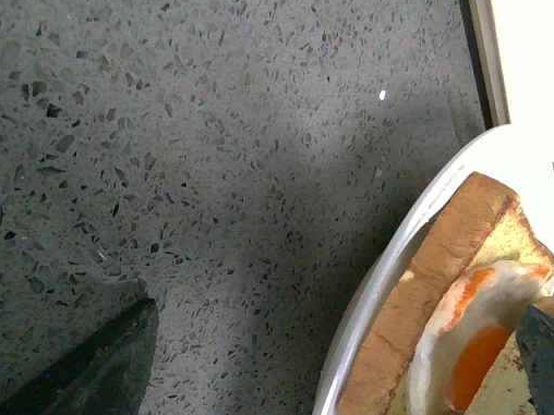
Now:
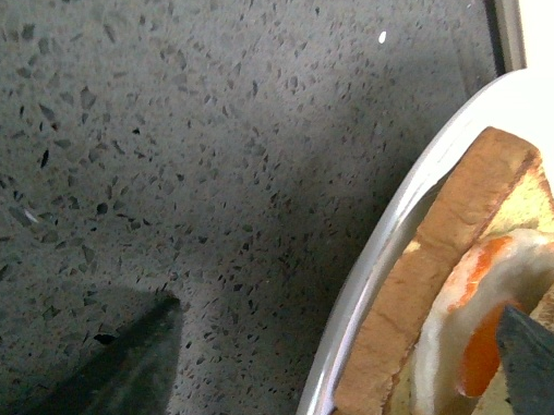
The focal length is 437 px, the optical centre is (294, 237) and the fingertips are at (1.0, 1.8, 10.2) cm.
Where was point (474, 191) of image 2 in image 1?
[461, 228]
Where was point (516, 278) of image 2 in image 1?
[500, 304]
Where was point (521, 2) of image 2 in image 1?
[502, 57]
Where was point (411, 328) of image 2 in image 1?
[406, 348]
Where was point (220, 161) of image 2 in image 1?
[247, 206]
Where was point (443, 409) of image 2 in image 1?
out of view
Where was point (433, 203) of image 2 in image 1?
[426, 237]
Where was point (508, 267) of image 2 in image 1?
[492, 294]
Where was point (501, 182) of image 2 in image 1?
[484, 221]
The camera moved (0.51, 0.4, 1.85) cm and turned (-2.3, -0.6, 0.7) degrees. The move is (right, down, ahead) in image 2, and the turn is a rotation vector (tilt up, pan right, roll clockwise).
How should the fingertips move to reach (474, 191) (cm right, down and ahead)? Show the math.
Same point in image 1: (461, 228)
Lens distortion: small
Corrected for the turn = (461, 228) rotated by (2.3, 0.6, -0.7) degrees = (466, 208)
Disparity in y = 208 - 191 = 17 px
Pixels from centre = 208 - 237 = -29 px
Depth = (focal length * move down - pixels from centre * move ahead) / disparity = (437 * 0.4 - (-29) * 1.85) / 17 = (174.8 - (-53.65)) / 17 = 228.45 / 17 = 13.4 cm
Right of the camera = (x - centre x) * depth / focal length = (474 - 294) * 13.4 / 437 = 5.5 cm
Down from the camera = (y - centre y) * depth / focal length = (191 - 237) * 13.4 / 437 = -1.4 cm
From the fingertips = (right, down, depth) - fingertips = (5.5, -1.4, 13.4) - (1.0, 1.8, 10.2) = (4.5, -3.2, 3.2) cm
Is that point where the fingertips would close? no
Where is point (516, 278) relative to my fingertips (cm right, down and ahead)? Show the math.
Same point in image 1: (500, 304)
Lens distortion: small
Corrected for the turn = (500, 304) rotated by (2.3, 0.6, -0.7) degrees = (505, 284)
Disparity in x = 505 - 516 = -11 px
Pixels from centre = 505 - 294 = 211 px
Depth = (focal length * move right - pixels from centre * move ahead) / disparity = (437 * 0.51 - 211 * 1.85) / (-11) = (222.87 - 390.35) / (-11) = -167.48 / (-11) = 15.2 cm
Right of the camera = (x - centre x) * depth / focal length = (516 - 294) * 15.2 / 437 = 7.7 cm
Down from the camera = (y - centre y) * depth / focal length = (278 - 237) * 15.2 / 437 = 1.4 cm
From the fingertips = (right, down, depth) - fingertips = (7.7, 1.4, 15.2) - (1.0, 1.8, 10.2) = (6.7, -0.4, 5.0) cm
Is that point where the fingertips would close? no
